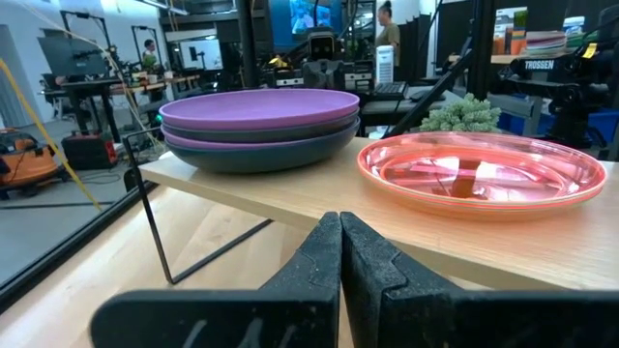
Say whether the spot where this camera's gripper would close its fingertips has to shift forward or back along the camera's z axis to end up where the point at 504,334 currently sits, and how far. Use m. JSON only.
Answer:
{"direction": "back", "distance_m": 0.073}

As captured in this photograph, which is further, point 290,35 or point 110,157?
point 110,157

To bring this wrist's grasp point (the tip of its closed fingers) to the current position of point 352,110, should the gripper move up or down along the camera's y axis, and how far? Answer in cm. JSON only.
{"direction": "up", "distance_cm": 7.8}

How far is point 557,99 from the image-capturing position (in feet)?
2.465

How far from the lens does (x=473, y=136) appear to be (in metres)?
0.289

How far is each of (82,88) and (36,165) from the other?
0.991m

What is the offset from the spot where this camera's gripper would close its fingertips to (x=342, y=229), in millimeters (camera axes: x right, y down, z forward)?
(-1, -4, -18)

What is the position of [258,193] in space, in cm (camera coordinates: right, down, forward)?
(-4.1, 1.3, 24.1)

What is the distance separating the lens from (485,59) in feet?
2.337

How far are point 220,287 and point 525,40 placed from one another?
2.740 meters

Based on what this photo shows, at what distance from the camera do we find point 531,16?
9.658 feet

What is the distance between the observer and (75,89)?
3.518 metres

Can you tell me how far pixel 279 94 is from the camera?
402 mm

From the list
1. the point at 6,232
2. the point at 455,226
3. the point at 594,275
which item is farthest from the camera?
the point at 6,232

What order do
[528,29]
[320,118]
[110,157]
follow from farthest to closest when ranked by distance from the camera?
[110,157] → [528,29] → [320,118]

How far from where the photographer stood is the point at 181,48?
191.99 inches

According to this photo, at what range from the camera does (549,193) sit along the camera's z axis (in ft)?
0.639

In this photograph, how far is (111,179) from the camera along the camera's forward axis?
3.494m

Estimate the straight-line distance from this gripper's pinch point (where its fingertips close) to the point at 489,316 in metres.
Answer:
0.075

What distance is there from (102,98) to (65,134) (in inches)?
29.49

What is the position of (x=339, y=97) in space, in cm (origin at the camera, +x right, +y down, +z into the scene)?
(3.2, -9.2, 36.0)

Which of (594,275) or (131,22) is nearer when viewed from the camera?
(594,275)

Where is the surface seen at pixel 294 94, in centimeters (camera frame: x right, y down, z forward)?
(-2.2, -10.5, 39.8)

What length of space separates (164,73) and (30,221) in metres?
2.998

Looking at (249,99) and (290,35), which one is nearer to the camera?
(249,99)

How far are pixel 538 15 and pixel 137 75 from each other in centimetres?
493.0

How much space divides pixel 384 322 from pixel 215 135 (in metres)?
0.210
